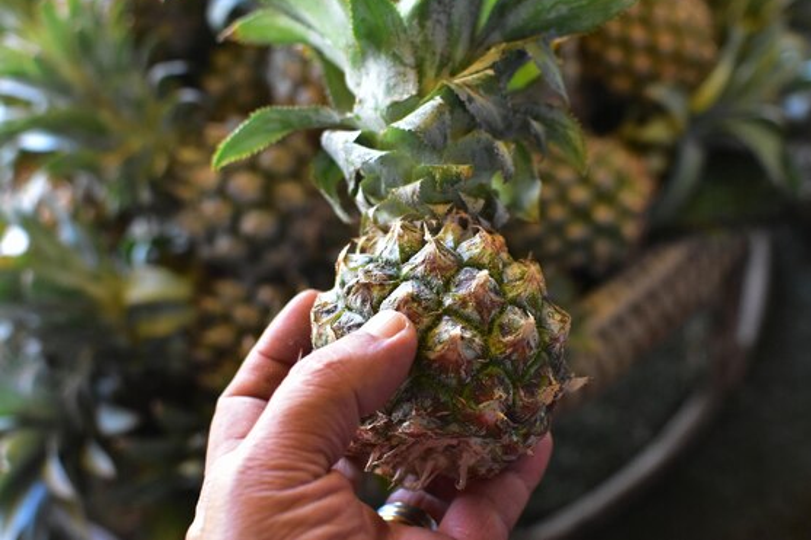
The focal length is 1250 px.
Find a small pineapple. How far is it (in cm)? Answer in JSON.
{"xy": [255, 211], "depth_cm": 56.2}
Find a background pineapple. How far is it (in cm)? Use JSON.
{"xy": [648, 44], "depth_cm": 66.6}
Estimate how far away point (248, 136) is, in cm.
41.7
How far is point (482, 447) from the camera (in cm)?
37.5
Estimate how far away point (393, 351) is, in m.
0.353
